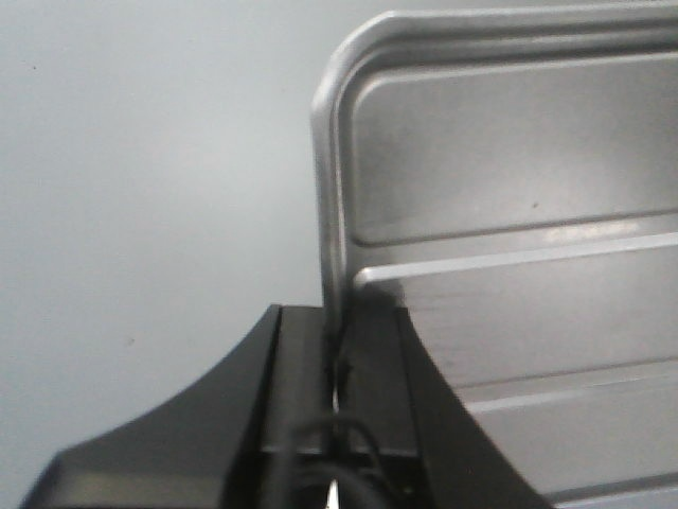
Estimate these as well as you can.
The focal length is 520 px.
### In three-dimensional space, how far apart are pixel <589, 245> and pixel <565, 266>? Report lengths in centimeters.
0.8cm.

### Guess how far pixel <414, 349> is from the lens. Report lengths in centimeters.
10.2cm.

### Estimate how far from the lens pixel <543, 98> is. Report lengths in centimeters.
12.2cm.

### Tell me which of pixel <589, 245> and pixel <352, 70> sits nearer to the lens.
Pixel <352, 70>.

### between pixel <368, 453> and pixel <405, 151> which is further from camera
Pixel <405, 151>.

